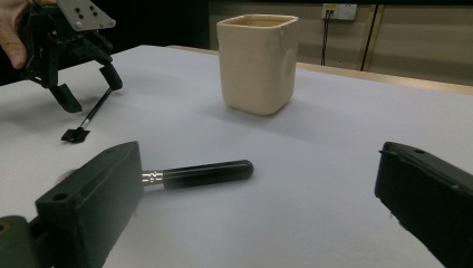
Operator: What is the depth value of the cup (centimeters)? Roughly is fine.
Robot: Somewhere near 25 centimeters.
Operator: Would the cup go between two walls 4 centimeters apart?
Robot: Nope.
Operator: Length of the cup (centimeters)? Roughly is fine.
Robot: It measures roughly 13 centimeters.
